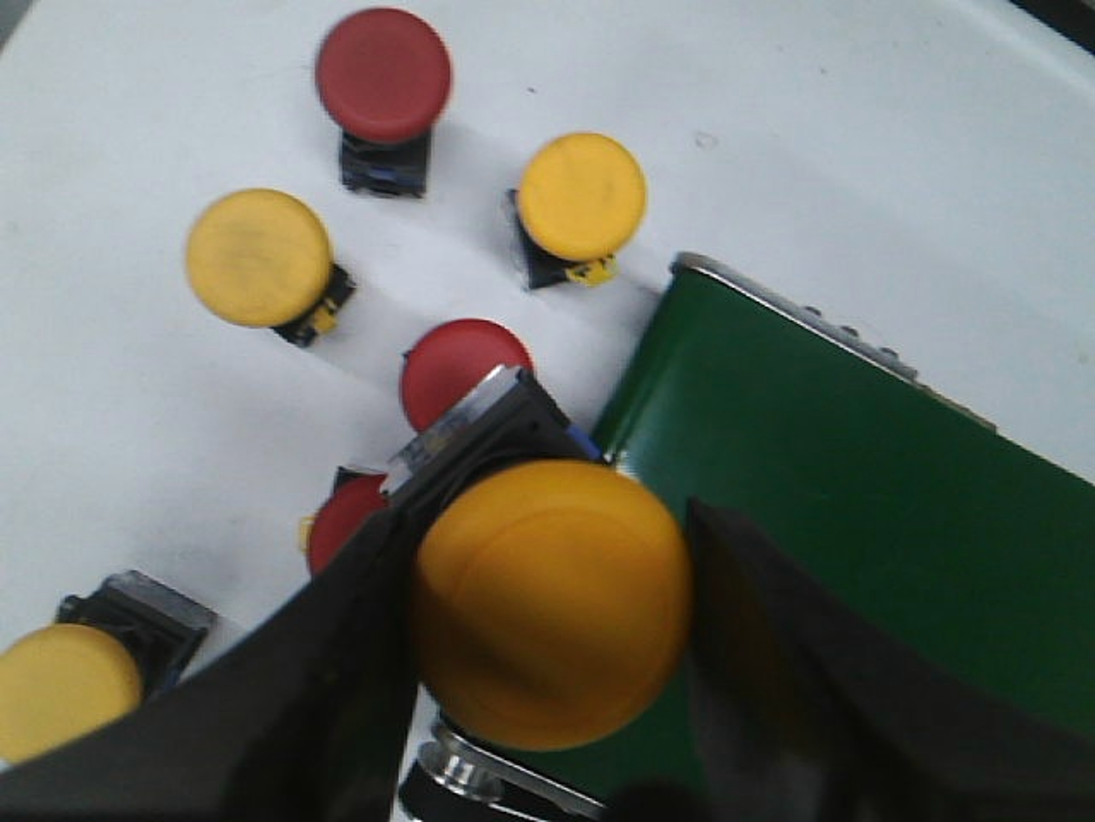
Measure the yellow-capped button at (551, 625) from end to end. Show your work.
Real span ≈ 3.8 cm
Opposite edges: (551, 461), (551, 749)
Apparent span = 749 − 461 = 288 px
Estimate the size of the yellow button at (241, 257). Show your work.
Real span ≈ 3.7 cm
Opposite edges: (187, 257), (331, 257)
Apparent span = 331 − 187 = 144 px
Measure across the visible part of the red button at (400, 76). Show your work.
Real span ≈ 3.7 cm
Opposite edges: (317, 76), (450, 76)
Apparent span = 450 − 317 = 133 px
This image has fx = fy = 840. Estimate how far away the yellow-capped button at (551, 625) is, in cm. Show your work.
Depth = focal length × real span ÷ apparent span = 840 × 3.8 ÷ 288 = 11.1 cm
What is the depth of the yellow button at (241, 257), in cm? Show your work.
Depth = focal length × real span ÷ apparent span = 840 × 3.7 ÷ 144 = 21.6 cm
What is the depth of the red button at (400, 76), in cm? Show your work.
Depth = focal length × real span ÷ apparent span = 840 × 3.7 ÷ 133 = 23.4 cm
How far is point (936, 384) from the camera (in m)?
0.338
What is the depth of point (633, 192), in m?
0.248
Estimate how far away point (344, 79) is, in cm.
23.4
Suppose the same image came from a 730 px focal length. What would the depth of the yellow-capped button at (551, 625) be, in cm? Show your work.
Depth = focal length × real span ÷ apparent span = 730 × 3.8 ÷ 288 = 9.6 cm
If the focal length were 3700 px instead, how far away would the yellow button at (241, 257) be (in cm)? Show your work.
Depth = focal length × real span ÷ apparent span = 3700 × 3.7 ÷ 144 = 95.1 cm
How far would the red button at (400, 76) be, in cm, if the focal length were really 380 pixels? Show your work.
Depth = focal length × real span ÷ apparent span = 380 × 3.7 ÷ 133 = 10.6 cm
